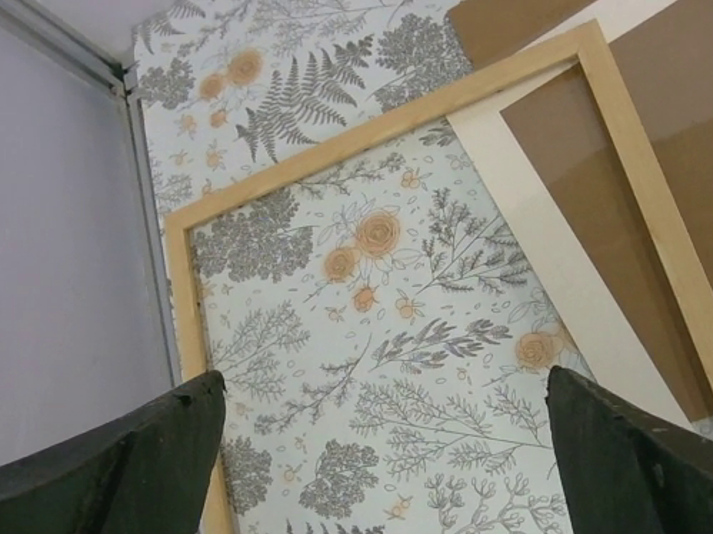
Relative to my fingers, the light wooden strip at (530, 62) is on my right.
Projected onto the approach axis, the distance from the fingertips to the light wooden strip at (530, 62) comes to thirty-four centimetres.
